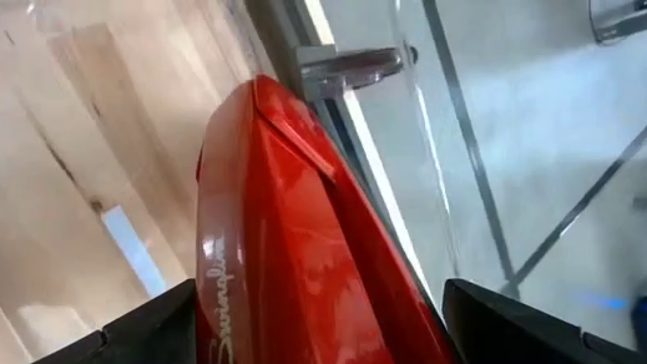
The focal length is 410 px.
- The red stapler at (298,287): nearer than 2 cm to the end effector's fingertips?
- no
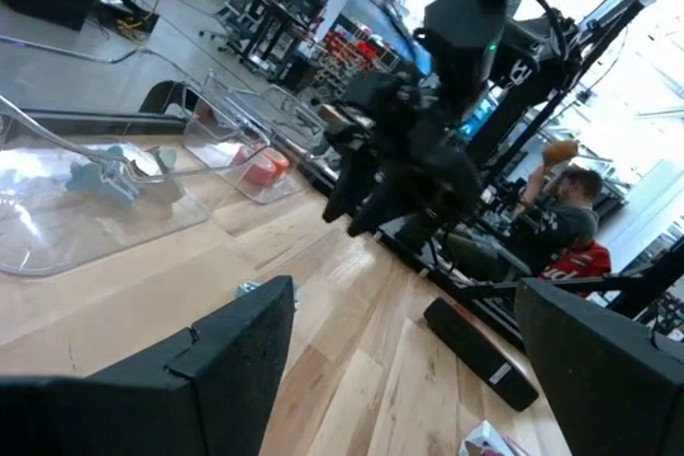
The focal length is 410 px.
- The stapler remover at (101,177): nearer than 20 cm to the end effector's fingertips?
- no
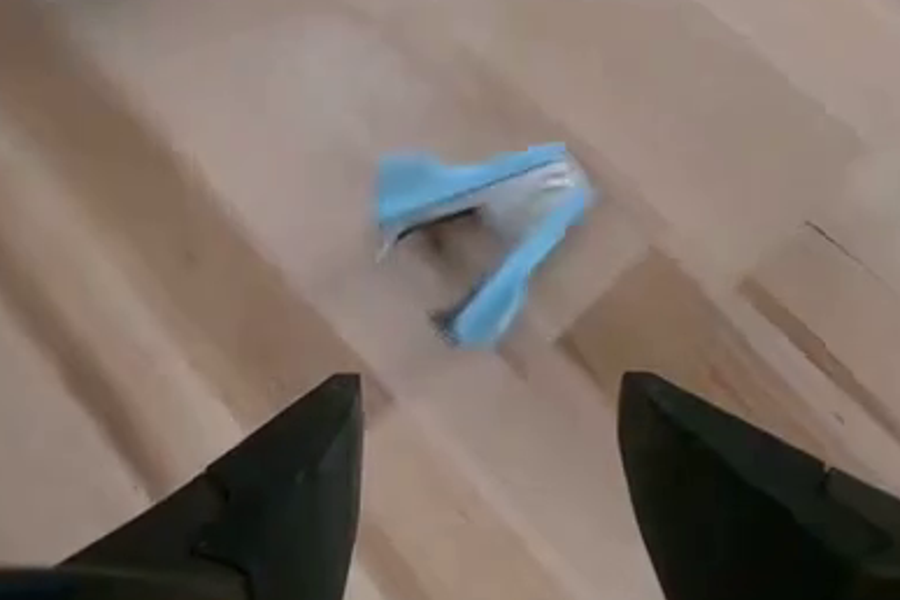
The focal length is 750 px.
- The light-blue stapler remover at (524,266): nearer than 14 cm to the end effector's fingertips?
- yes
